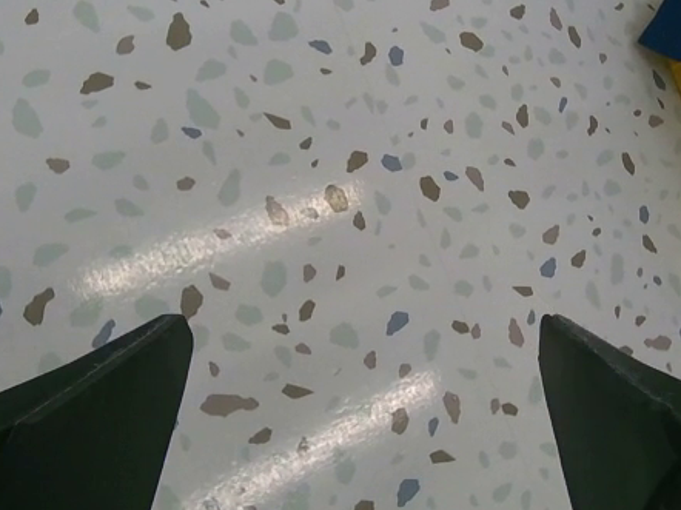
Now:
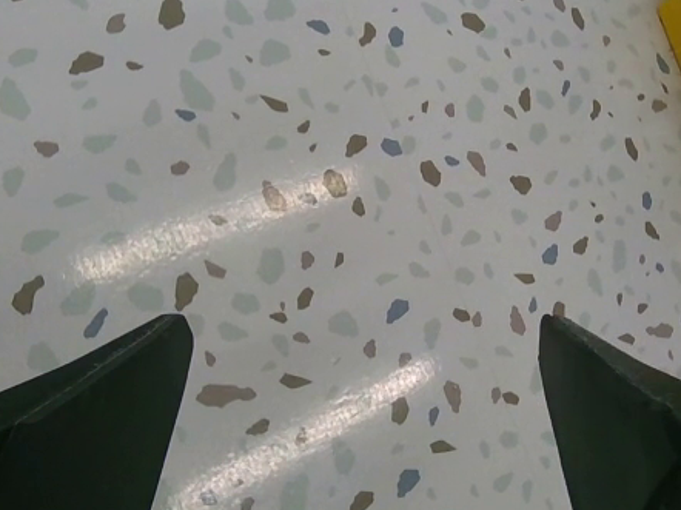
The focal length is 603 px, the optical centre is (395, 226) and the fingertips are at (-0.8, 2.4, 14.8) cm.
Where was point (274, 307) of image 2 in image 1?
[277, 319]
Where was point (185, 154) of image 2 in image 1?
[191, 170]
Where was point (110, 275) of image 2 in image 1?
[117, 287]
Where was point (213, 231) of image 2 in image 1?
[217, 245]
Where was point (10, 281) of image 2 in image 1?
[21, 293]
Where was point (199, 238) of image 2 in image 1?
[204, 251]
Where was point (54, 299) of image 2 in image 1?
[64, 311]
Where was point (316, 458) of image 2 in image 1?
[317, 467]
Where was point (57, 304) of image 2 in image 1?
[67, 315]
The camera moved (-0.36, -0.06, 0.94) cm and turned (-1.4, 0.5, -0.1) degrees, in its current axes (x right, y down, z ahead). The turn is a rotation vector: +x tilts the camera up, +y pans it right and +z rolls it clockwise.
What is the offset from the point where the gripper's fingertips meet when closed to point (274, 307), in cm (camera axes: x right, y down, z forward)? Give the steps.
In image 1: (277, 319)
Lens distortion: small
Corrected for the turn = (277, 319) rotated by (1.4, -0.5, 0.1) degrees = (272, 304)
Disparity in y = 304 − 307 = -3 px, too small to triangulate
Depth by eye ≈ 34.4 cm
Right of the camera = (x − centre x) × depth / focal length = (274 − 395) × 34.4 / 603 = -6.9 cm
Down from the camera = (y − centre y) × depth / focal length = (307 − 226) × 34.4 / 603 = 4.6 cm
From the fingertips = (right, down, depth) − fingertips = (-6.9, 4.6, 34.4) − (-0.8, 2.4, 14.8) = (-6.1, 2.2, 19.6) cm
If I closed now, would that point be between the fingertips? no
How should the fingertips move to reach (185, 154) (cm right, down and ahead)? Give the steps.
In image 1: (191, 170)
Lens distortion: small
Corrected for the turn = (191, 170) rotated by (1.4, -0.5, 0.1) degrees = (185, 155)
Disparity in y = 155 − 154 = 1 px, too small to triangulate
Depth by eye ≈ 33.7 cm
Right of the camera = (x − centre x) × depth / focal length = (185 − 395) × 33.7 / 603 = -11.7 cm
Down from the camera = (y − centre y) × depth / focal length = (154 − 226) × 33.7 / 603 = -4.0 cm
From the fingertips = (right, down, depth) − fingertips = (-11.7, -4.0, 33.7) − (-0.8, 2.4, 14.8) = (-10.9, -6.4, 18.9) cm
If I closed now, would that point be between the fingertips? no
